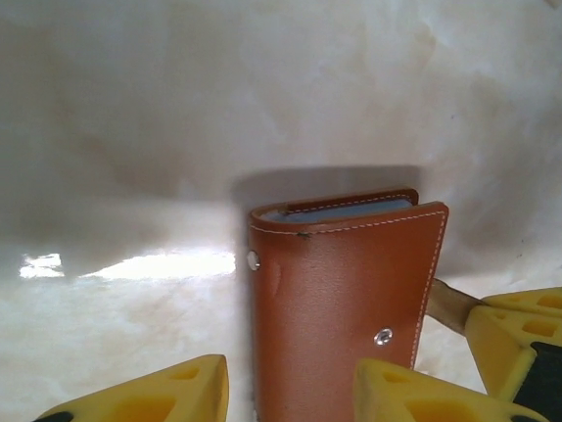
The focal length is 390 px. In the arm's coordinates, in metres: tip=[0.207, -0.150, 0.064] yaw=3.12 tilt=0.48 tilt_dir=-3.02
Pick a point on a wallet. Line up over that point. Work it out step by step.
Wallet: at (344, 264)
Spot straight below the gripper: (222, 279)
Offset right in the image ≈ 0.036 m
Offset up in the image ≈ 0.008 m
Image right, in the arm's axes = (cos(yaw), sin(yaw)) = (cos(3.12), sin(3.12)) = (-1.000, 0.022)
Image up, in the arm's axes = (-sin(yaw), cos(yaw)) = (-0.022, -1.000)
Move = offset right · image right + offset up · image up = 0.036 · (-1.000, 0.022) + 0.008 · (-0.022, -1.000) = (-0.036, -0.007) m
Target = tip + move = (0.207, -0.150) + (-0.036, -0.007) = (0.171, -0.157) m
Distance to move = √((-0.036)² + (-0.007)²) = 0.037 m
Lined up already (within 0.02 m)? 0.037 ≥ 0.02, so no
